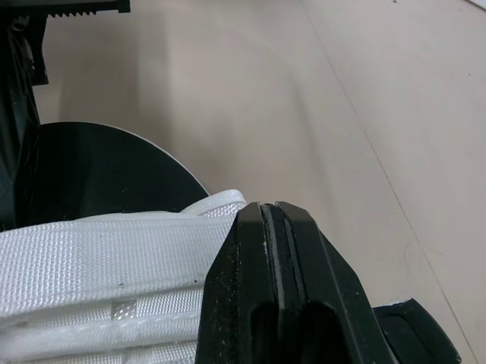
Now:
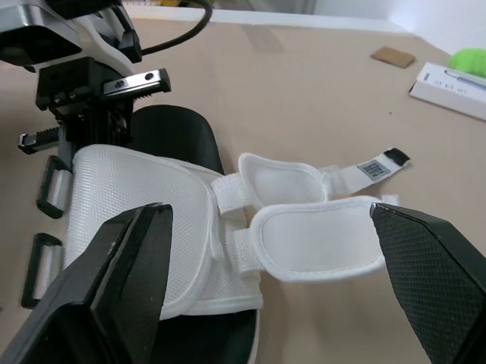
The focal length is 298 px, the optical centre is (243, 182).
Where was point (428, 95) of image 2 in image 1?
out of view
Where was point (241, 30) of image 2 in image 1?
out of view
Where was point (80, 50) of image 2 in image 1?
out of view
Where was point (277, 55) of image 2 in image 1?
out of view
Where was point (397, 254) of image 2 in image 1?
on the gripper
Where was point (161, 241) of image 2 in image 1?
on the gripper
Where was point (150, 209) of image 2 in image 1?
on the gripper
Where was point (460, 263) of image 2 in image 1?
on the gripper
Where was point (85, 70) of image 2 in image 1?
out of view
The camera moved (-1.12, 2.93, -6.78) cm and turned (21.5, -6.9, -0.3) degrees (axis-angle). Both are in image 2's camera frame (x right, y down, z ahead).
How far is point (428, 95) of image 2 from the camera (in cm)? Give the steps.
In image 1: out of view, so can't triangulate
Depth by eye ≈ 43.1 cm
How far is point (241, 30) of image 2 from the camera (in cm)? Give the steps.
In image 1: out of view, so can't triangulate
Depth by eye ≈ 55.4 cm
